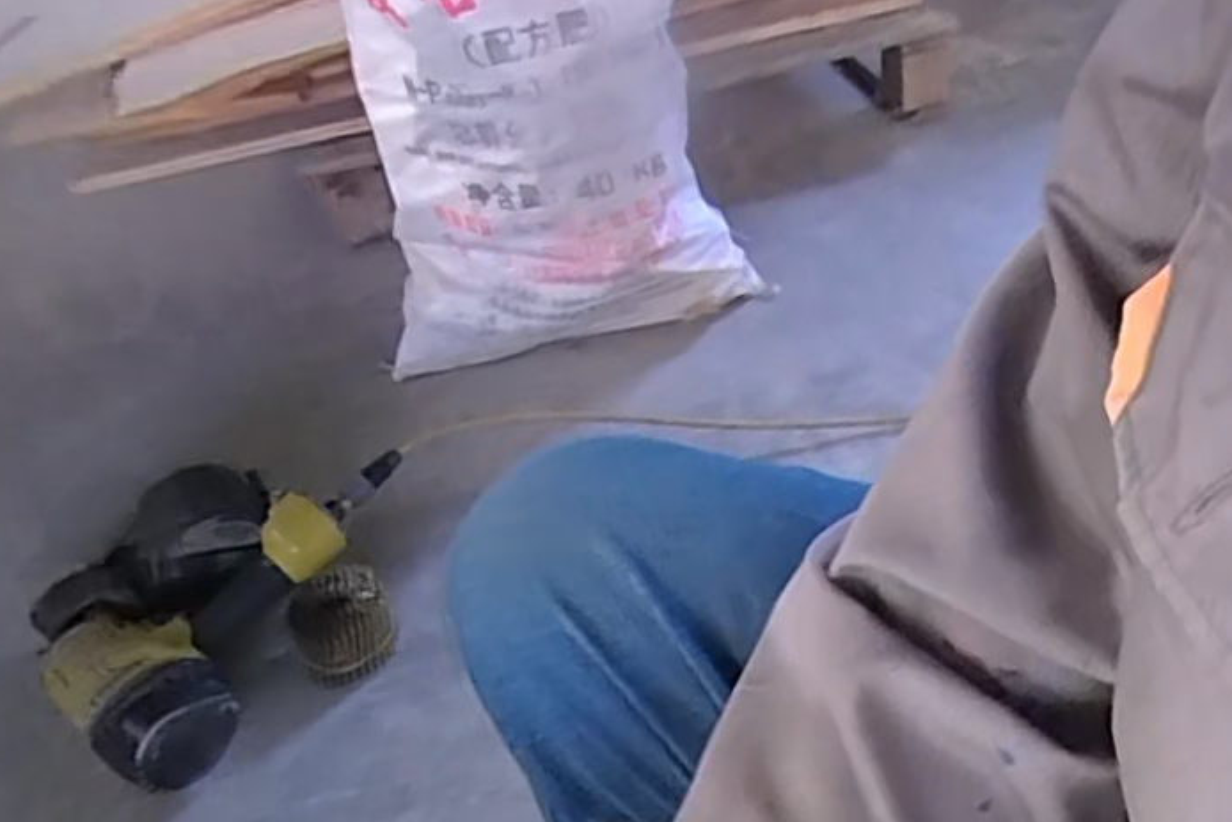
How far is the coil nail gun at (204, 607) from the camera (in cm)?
103.4
